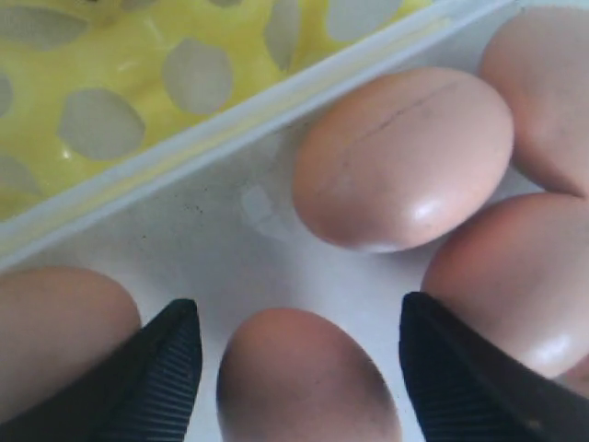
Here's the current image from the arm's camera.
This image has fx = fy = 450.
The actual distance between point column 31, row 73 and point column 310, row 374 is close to 3.4 in.
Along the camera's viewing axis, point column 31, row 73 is 3.6 in out.
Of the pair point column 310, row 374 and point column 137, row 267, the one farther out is point column 137, row 267.
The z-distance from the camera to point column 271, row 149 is 5.3 in.
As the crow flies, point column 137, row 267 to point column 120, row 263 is 0.2 in.
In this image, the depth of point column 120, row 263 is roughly 5.1 in.
